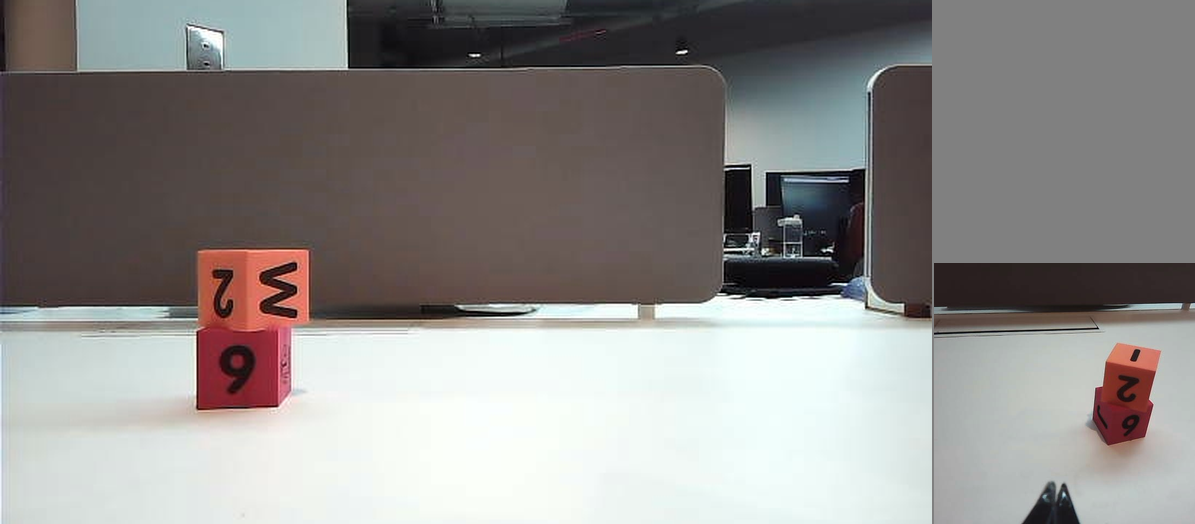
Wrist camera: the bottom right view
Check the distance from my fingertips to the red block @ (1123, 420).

0.191 m.

